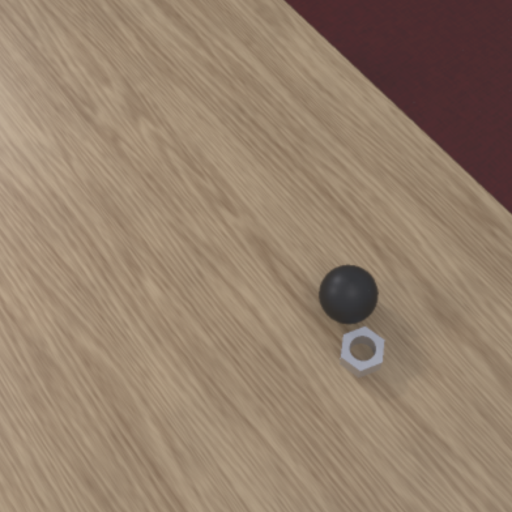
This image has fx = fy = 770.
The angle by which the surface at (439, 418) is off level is 0°.
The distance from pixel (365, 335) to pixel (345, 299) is 4.3 centimetres.
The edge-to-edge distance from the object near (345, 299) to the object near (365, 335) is 0.6 centimetres.
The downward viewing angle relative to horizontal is 62°.
